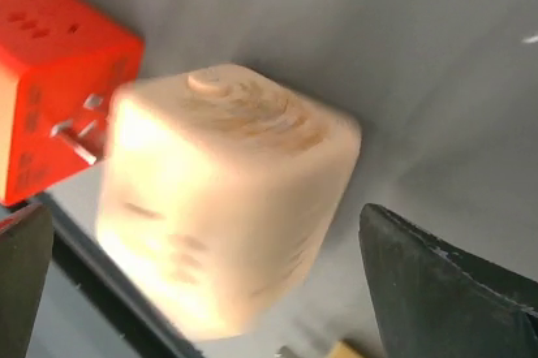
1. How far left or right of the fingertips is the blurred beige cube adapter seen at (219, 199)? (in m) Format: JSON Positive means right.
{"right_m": 0.004}
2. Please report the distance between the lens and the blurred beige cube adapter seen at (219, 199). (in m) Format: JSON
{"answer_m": 0.127}
